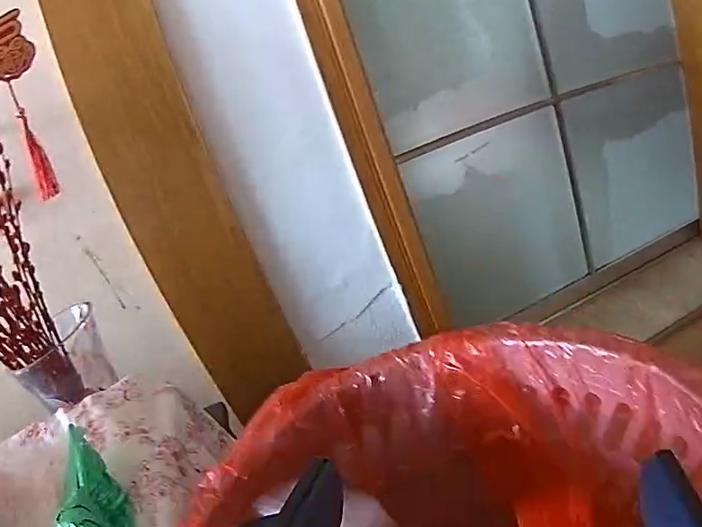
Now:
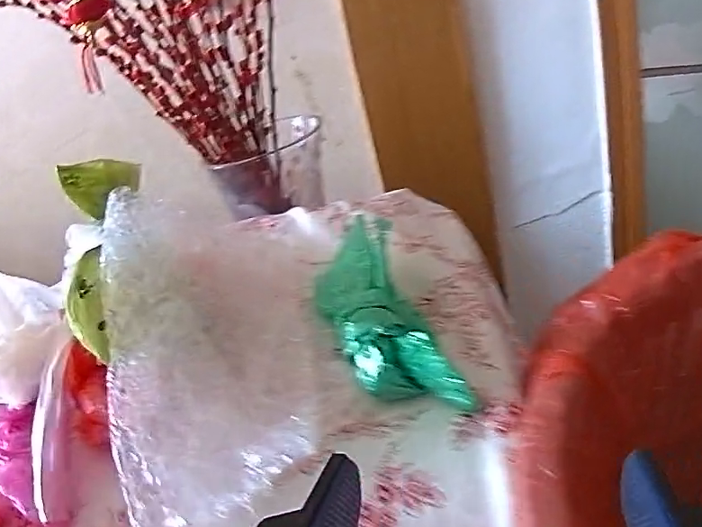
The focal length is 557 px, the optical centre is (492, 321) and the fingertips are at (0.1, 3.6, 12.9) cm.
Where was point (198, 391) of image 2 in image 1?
out of view
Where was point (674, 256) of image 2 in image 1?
[291, 407]
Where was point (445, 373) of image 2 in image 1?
out of view
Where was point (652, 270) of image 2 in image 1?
[266, 430]
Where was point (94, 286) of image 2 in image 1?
out of view
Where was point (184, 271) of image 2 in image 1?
out of view
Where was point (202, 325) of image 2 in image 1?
out of view
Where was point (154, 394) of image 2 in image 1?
out of view
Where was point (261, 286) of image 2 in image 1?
[24, 495]
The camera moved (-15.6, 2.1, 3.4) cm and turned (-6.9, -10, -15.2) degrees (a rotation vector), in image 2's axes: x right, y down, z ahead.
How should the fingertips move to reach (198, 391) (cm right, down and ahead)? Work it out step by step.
In image 1: out of view, so can't triangulate
Depth by eye ~ 23.1 cm
Right of the camera ~ -13.6 cm
Down from the camera ~ 3.2 cm
From the fingertips = (right, down, depth) - fingertips = (-13.6, 3.2, 23.1) - (0.1, 3.6, 12.9) = (-13.7, -0.4, 10.2) cm
Between the fingers? no
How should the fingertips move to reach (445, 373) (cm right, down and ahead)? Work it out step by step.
In image 1: out of view, so can't triangulate
Depth by eye ~ 22.0 cm
Right of the camera = (x - centre x) * depth / focal length = (445 - 492) * 22.0 / 557 = -1.9 cm
Down from the camera = (y - centre y) * depth / focal length = (373 - 321) * 22.0 / 557 = 2.1 cm
From the fingertips = (right, down, depth) - fingertips = (-1.9, 2.1, 22.0) - (0.1, 3.6, 12.9) = (-2.0, -1.5, 9.1) cm
Between the fingers? no
